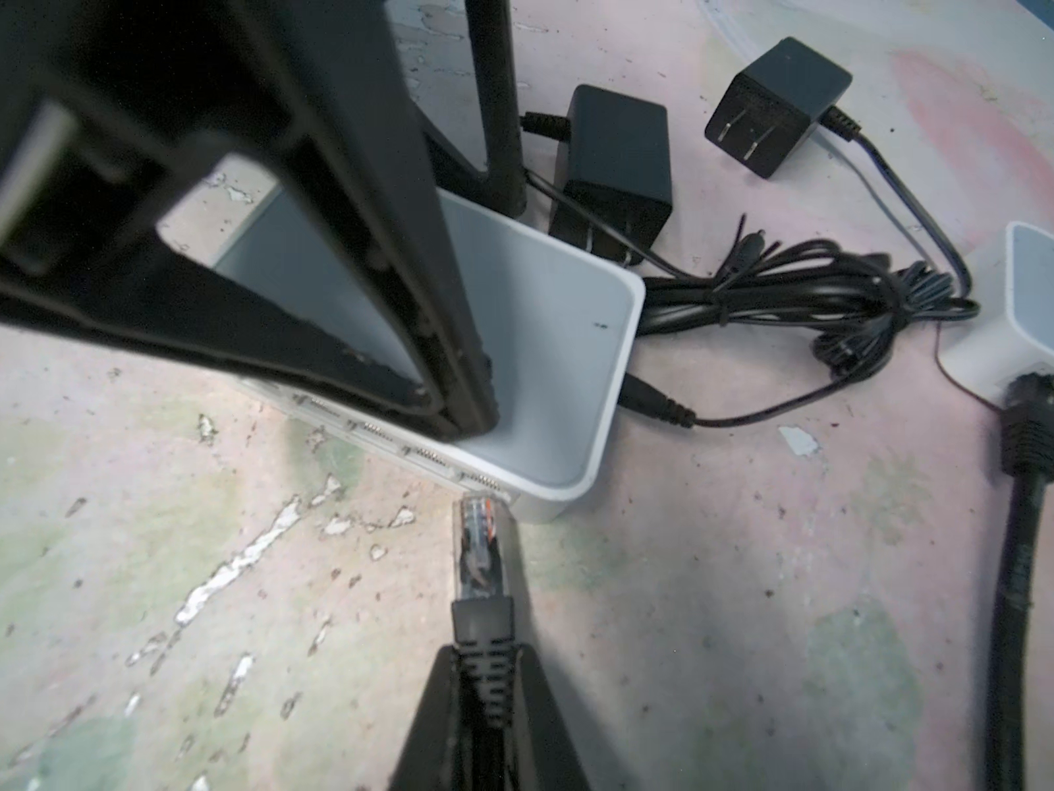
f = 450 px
In reality, the plug at 784,91 is 4 cm wide.
The camera depth at the plug at 784,91 is 18 cm.
